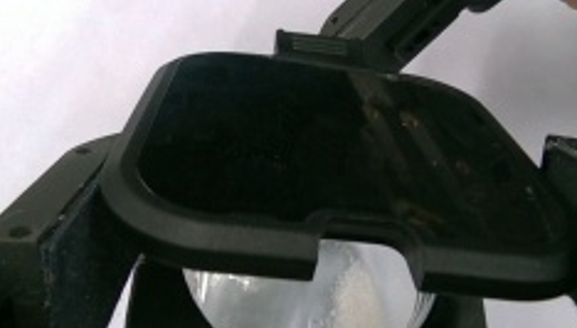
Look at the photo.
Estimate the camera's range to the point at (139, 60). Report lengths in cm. about 23.7 cm
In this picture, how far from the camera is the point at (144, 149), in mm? about 81 mm
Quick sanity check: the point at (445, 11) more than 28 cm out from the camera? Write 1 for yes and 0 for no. 0
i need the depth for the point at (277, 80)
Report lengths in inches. about 4.0 in
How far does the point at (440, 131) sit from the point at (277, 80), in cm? about 3.1 cm
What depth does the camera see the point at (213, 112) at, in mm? about 91 mm
